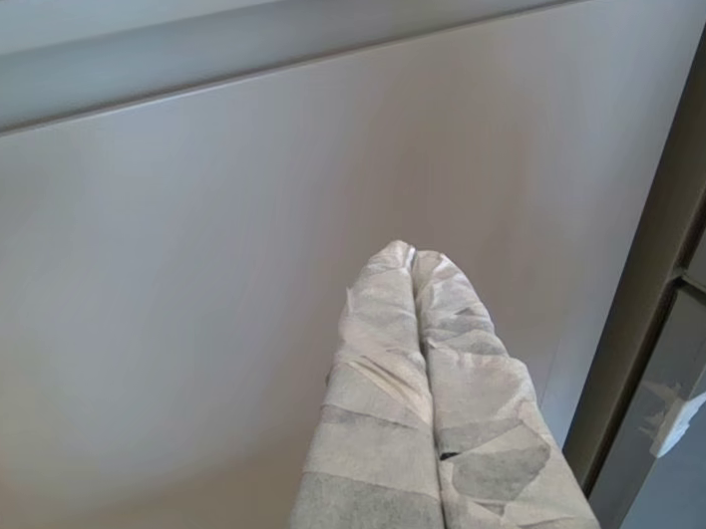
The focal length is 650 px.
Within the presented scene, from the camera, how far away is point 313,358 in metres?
0.415

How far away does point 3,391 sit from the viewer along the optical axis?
0.306m

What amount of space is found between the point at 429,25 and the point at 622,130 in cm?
20.0

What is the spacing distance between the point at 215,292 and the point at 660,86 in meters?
0.335

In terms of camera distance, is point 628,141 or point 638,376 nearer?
point 628,141

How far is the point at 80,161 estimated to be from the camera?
0.265 metres

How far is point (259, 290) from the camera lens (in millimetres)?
357

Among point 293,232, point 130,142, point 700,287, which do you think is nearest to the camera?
point 130,142

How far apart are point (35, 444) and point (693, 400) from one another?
57.6 centimetres

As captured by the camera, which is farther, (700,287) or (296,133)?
(700,287)

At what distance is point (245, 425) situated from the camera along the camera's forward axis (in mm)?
418

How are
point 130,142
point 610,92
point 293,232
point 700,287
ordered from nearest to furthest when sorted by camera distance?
point 130,142 < point 293,232 < point 610,92 < point 700,287

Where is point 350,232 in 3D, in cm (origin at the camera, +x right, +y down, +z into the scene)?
(-0.2, -1.7, 36.9)

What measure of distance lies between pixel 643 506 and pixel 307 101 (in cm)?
69.9

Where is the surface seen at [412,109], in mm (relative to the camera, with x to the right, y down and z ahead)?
(31, -80, 343)

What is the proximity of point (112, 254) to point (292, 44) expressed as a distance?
4.92 inches

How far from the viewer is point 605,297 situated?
1.946ft

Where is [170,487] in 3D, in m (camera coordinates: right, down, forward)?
(-0.120, 0.146, 0.413)

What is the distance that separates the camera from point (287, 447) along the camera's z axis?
457 mm

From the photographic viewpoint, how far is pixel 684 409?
0.623 m

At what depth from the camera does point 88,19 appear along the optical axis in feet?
0.770

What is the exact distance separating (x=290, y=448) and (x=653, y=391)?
0.403 meters

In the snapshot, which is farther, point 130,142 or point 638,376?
point 638,376
